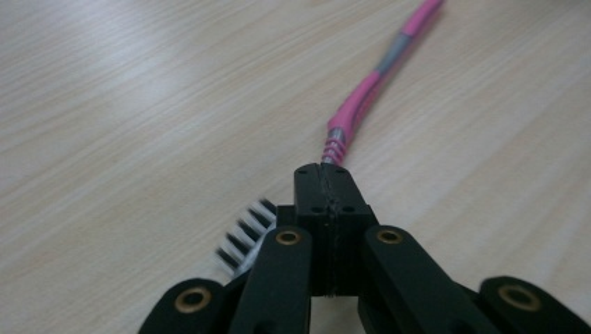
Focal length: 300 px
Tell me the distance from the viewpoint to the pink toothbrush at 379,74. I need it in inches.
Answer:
5.6in
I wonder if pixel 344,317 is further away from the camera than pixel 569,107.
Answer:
No
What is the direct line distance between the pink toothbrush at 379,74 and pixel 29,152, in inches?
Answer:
6.8in
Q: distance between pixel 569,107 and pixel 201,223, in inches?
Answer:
6.3in
